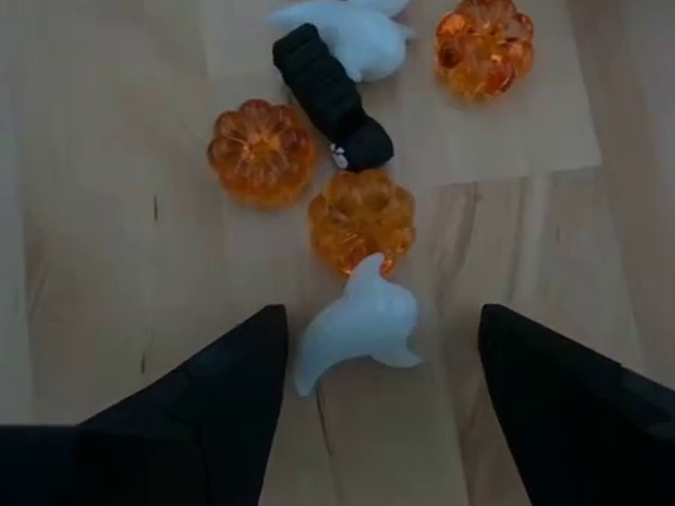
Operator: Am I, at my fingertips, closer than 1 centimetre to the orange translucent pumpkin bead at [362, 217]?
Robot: no
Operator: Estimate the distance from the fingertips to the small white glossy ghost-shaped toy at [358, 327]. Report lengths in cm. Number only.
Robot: 0.9
